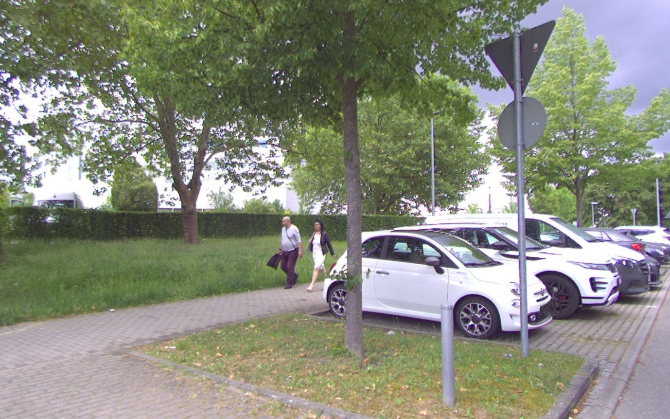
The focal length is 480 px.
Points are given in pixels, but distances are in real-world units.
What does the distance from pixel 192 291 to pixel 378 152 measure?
25.7m

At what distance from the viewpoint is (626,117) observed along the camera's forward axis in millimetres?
17015

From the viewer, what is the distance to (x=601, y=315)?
8852mm

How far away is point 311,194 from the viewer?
50.0 meters

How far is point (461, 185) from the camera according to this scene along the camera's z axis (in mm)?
33115

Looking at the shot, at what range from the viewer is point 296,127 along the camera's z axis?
673 cm

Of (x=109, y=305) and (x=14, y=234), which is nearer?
(x=109, y=305)

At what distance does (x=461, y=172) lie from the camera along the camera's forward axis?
32.2 meters

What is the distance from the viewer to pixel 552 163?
17696 millimetres

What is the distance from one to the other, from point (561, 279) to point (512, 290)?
2.23 meters

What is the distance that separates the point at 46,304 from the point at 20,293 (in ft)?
2.37

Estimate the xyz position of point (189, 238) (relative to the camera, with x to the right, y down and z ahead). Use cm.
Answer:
(-635, 119, 2047)

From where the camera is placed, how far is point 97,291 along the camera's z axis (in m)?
9.04

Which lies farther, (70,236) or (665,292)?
(70,236)

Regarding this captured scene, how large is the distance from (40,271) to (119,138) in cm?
1690

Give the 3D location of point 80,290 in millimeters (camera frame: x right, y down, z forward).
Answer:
(-5041, 1545, 9005)

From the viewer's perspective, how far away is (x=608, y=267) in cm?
857

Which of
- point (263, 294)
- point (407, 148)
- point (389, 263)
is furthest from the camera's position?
point (407, 148)

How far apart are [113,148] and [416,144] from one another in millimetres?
17112

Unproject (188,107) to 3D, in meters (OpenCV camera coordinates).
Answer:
(-1.55, -1.04, 4.99)

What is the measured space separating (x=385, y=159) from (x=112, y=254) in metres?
20.3

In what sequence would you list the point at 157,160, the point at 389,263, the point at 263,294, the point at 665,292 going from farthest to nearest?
the point at 157,160, the point at 665,292, the point at 263,294, the point at 389,263
